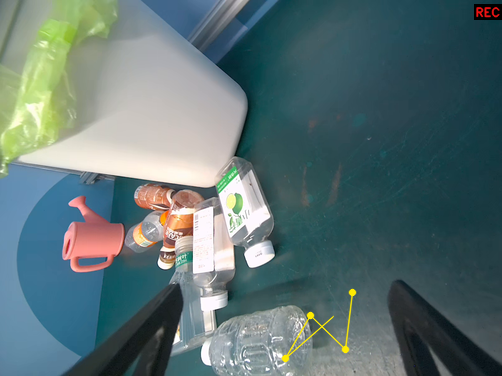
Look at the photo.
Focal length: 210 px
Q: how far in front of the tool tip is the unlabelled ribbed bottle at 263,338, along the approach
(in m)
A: 0.065 metres
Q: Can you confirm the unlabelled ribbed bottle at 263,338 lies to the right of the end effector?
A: No
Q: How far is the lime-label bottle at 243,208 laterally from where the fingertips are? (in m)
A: 0.048 metres left
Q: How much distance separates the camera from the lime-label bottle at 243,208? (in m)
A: 0.306 metres
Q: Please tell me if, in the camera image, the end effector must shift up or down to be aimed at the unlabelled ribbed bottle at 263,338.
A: Down
